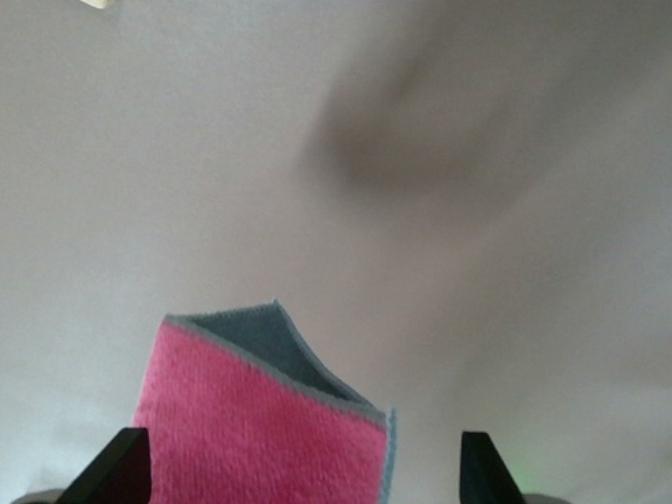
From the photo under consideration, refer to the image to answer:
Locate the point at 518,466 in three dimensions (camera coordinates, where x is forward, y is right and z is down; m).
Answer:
(0.569, 0.198, 0.233)

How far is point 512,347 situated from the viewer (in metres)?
0.45

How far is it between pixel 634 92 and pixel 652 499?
1.665 feet

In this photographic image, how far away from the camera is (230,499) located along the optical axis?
16.9 centimetres

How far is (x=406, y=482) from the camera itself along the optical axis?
24.10 inches

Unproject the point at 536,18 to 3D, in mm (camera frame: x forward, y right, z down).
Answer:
(285, 109, -128)

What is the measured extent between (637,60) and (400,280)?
215 millimetres

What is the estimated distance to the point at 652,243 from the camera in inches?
14.56

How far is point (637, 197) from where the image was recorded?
1.140 feet

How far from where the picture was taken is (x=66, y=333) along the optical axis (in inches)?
19.50

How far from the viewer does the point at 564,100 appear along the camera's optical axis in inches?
12.26

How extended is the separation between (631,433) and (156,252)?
480 millimetres

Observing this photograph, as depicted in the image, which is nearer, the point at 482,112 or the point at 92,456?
the point at 482,112

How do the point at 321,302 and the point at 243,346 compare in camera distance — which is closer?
the point at 243,346

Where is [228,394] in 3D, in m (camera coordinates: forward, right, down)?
(0.185, -0.037, 0.050)

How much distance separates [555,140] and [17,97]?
34.7 centimetres

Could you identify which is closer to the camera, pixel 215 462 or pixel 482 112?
pixel 215 462

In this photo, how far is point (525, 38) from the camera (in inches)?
11.49

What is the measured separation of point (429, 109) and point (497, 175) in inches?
2.61

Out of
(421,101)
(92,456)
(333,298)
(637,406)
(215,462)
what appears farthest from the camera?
(92,456)

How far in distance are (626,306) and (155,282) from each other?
38.0 centimetres

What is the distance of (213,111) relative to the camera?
338mm

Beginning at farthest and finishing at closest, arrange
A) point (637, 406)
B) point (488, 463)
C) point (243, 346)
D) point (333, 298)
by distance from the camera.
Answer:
point (637, 406)
point (333, 298)
point (243, 346)
point (488, 463)
